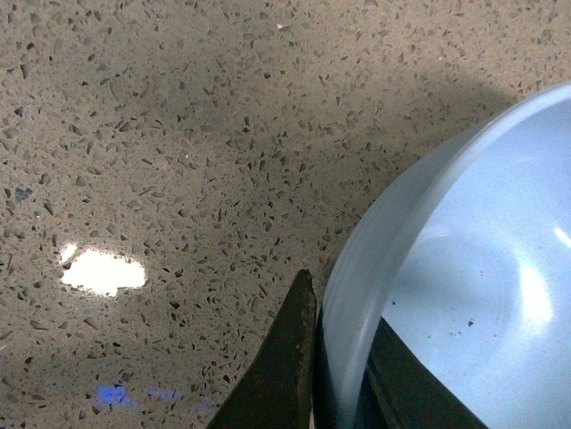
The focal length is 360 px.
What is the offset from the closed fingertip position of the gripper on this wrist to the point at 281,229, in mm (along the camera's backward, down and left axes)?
(-16, -15, 11)

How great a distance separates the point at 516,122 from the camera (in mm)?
66

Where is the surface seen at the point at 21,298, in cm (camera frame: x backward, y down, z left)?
(-9.7, 2.2, 7.3)

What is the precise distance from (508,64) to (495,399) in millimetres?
129

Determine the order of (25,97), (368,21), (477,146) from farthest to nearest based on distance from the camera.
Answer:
(368,21), (25,97), (477,146)

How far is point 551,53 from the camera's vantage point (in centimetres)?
14.9

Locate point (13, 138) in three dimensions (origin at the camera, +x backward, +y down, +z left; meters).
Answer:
(-0.095, -0.022, 0.073)

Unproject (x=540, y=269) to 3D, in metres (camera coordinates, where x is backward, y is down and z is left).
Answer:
(-0.129, 0.018, -0.093)

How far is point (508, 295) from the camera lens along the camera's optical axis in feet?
0.428

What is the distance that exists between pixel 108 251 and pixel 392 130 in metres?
0.102

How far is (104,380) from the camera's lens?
0.105 m

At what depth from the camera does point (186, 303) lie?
11.1cm

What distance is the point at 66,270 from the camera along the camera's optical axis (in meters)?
0.100

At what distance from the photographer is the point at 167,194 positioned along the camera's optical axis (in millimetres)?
107

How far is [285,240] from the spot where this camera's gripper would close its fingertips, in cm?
2.3

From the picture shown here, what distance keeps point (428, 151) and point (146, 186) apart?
9.9 cm

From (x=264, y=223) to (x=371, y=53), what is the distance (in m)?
0.071

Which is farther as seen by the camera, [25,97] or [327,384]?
[25,97]

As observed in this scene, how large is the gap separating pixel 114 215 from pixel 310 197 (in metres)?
0.061

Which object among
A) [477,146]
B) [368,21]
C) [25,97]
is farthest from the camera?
[368,21]

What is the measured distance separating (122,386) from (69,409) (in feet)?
0.050

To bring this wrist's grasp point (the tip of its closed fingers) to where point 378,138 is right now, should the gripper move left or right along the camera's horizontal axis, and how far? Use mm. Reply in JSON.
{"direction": "right", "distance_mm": 23}

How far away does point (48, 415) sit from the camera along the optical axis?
0.101m

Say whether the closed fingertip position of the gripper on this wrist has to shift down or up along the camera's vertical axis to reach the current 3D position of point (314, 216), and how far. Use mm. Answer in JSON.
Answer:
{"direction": "up", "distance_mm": 19}

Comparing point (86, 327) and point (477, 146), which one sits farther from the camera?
point (86, 327)

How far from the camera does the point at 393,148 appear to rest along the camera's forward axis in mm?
128

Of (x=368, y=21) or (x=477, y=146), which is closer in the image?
(x=477, y=146)
